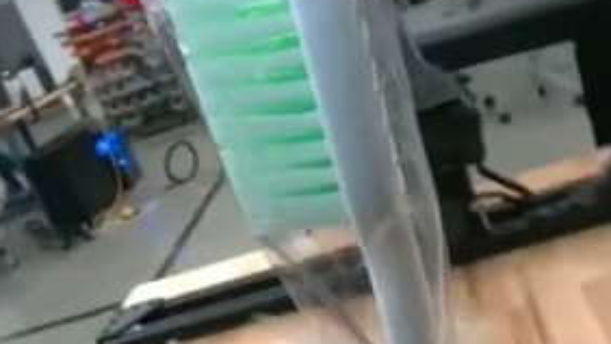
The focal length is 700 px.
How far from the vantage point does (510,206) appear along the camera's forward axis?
2.234 feet

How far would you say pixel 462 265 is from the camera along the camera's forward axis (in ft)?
2.233

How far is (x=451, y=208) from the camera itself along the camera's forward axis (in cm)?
61.8

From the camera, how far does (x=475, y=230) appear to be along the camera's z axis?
2.149 ft

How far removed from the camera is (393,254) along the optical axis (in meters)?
0.080

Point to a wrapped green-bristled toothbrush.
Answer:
(336, 191)

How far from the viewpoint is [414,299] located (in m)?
0.081
